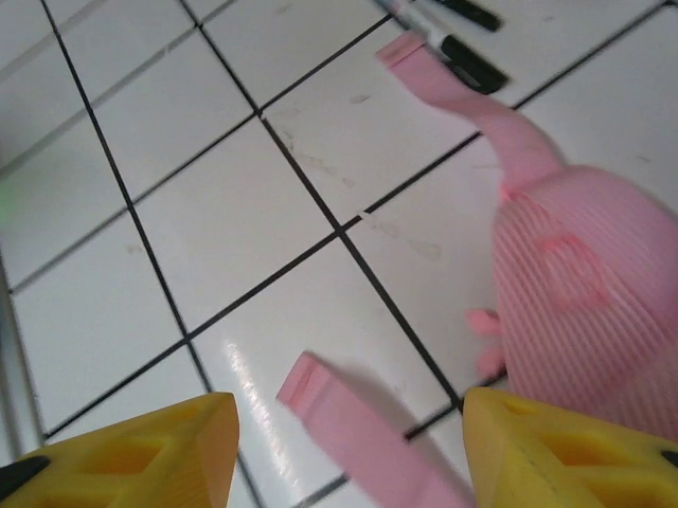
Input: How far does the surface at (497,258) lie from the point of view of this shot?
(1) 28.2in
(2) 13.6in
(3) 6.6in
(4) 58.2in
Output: (3)
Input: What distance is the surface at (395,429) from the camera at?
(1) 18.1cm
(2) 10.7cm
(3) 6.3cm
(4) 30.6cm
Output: (1)
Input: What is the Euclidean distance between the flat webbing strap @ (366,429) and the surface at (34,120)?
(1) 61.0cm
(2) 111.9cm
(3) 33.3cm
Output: (3)
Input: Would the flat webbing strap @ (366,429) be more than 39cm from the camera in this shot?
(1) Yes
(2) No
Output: (2)
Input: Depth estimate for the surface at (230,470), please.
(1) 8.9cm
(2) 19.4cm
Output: (1)
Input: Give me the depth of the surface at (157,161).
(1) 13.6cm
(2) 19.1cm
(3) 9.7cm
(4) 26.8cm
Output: (4)
